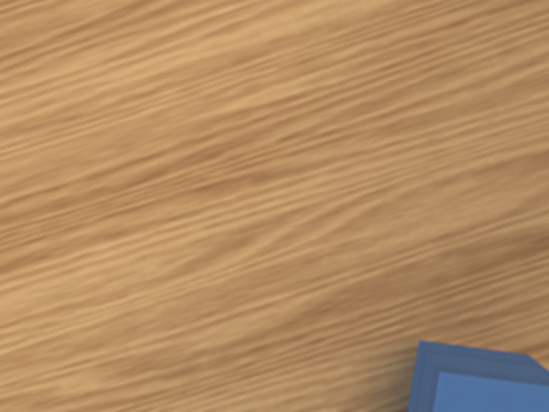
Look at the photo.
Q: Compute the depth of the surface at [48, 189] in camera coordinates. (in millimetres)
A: 227 millimetres.
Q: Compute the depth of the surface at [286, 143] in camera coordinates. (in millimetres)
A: 221 millimetres.
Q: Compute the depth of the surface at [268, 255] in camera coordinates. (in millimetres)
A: 222 millimetres.
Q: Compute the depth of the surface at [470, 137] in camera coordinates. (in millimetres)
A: 216 millimetres.
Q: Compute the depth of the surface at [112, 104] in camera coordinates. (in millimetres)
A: 225 millimetres.
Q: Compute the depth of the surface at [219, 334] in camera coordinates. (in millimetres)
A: 224 millimetres.
